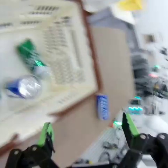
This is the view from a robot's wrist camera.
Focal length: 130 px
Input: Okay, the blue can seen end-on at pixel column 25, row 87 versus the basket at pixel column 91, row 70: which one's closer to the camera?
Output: blue can seen end-on
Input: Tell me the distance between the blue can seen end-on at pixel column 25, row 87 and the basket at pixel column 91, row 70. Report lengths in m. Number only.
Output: 0.162
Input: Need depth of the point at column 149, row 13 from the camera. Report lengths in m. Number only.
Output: 3.240
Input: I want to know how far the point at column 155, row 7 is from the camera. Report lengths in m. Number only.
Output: 3.045
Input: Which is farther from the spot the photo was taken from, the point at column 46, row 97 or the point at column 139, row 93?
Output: point at column 139, row 93
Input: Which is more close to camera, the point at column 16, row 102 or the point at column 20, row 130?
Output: point at column 20, row 130
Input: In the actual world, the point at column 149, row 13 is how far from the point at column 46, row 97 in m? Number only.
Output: 4.290
